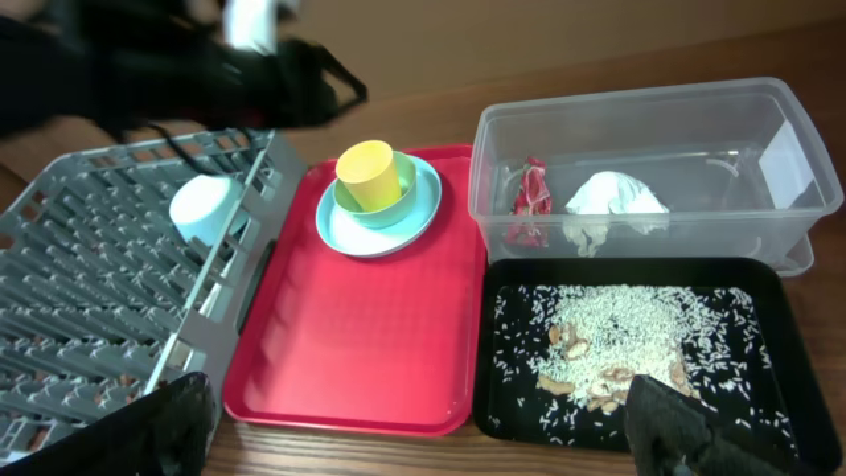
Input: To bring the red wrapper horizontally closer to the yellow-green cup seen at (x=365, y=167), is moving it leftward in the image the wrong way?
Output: no
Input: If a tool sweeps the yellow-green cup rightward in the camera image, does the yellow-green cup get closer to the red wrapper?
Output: yes
